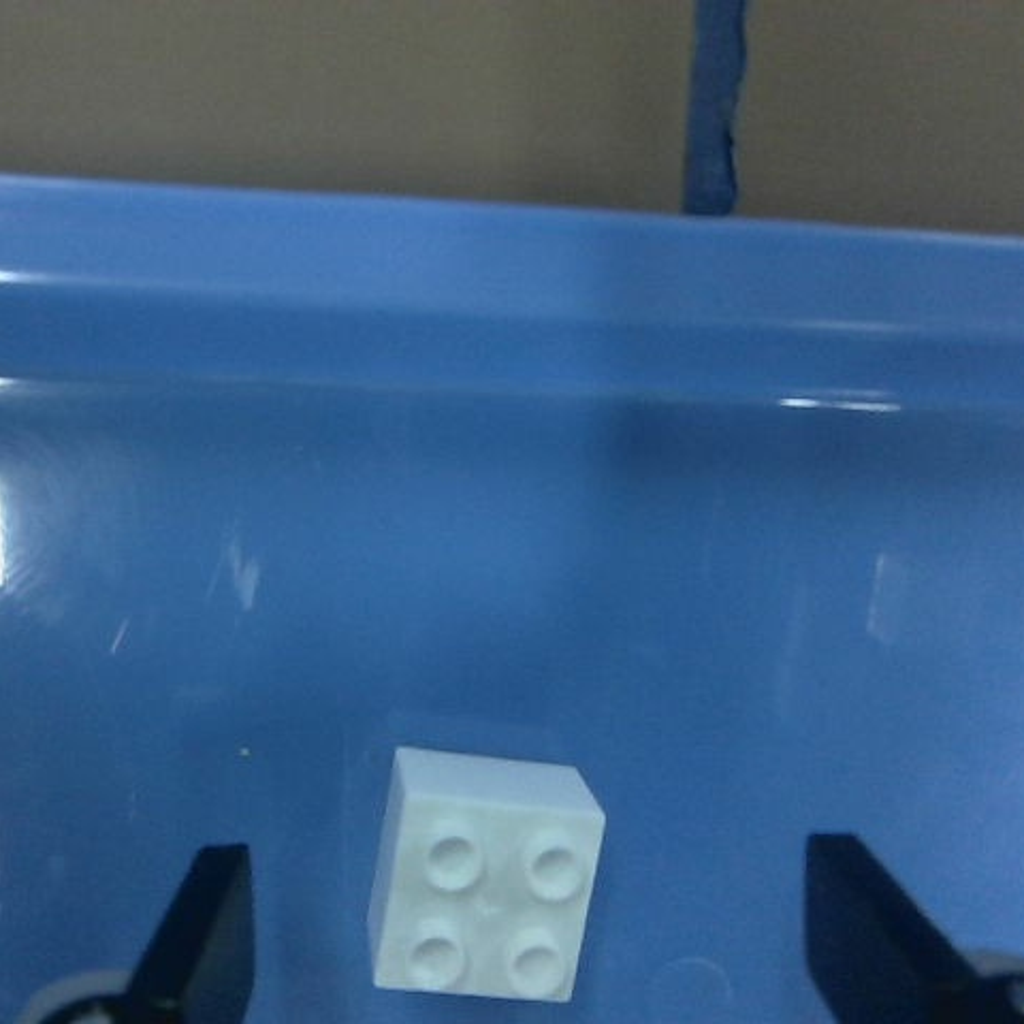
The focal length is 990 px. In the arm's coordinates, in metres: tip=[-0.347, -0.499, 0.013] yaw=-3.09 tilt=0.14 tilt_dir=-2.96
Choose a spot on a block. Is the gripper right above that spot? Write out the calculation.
Block: pixel (489, 852)
Where the gripper would land: (521, 870)
Offset right in the image ≈ -0.006 m
Offset up in the image ≈ 0.005 m
Image right, in the arm's axes = (cos(yaw), sin(yaw)) = (cos(-3.09), sin(-3.09)) = (-0.999, -0.052)
Image up, in the arm's axes = (-sin(yaw), cos(yaw)) = (0.052, -0.999)
Move = offset right · image right + offset up · image up = -0.006 · (-0.999, -0.052) + 0.005 · (0.052, -0.999) = (0.006, -0.005) m
Target = tip + move = (-0.347, -0.499) + (0.006, -0.005) = (-0.341, -0.504) m
Distance to move = √(0.006² + (-0.005)²) = 0.008 m
Lined up (within 0.02 m)? 0.008 < 0.02, so yes
